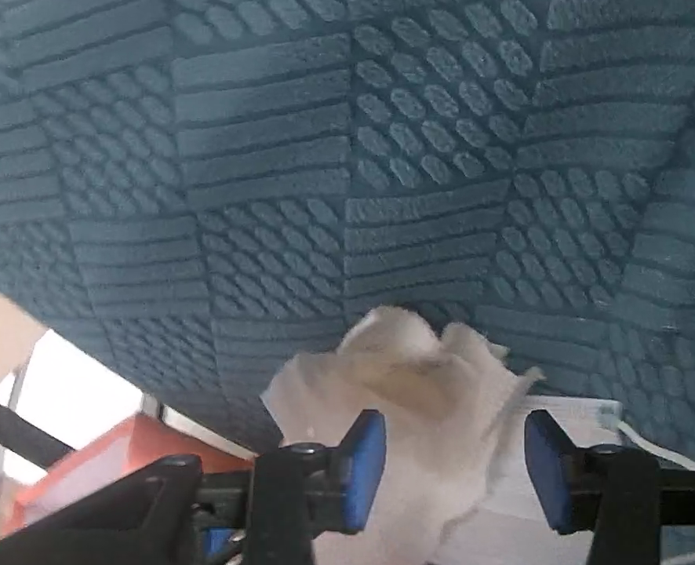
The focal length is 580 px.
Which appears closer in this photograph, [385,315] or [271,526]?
[271,526]

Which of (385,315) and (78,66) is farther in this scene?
(385,315)

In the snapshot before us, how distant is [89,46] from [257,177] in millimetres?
81

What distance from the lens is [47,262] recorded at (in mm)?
261

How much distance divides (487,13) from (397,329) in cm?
13.9

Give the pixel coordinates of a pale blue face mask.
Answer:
(514, 523)

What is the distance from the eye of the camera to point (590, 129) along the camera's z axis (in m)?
0.179

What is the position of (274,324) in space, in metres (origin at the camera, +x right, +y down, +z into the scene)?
(-0.034, 0.019, 0.270)

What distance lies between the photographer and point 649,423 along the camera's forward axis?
202 mm

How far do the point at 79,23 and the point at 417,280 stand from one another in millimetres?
166

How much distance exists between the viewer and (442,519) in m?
0.259

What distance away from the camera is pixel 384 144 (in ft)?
0.646

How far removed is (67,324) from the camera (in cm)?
29.3

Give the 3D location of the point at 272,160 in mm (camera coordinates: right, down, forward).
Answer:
(-28, -44, 207)

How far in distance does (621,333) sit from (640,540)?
0.557ft

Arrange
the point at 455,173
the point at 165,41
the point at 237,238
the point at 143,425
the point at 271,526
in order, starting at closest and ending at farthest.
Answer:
the point at 271,526 < the point at 165,41 < the point at 455,173 < the point at 237,238 < the point at 143,425

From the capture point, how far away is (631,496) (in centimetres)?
7.2

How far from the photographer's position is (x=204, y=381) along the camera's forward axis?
31.1 cm
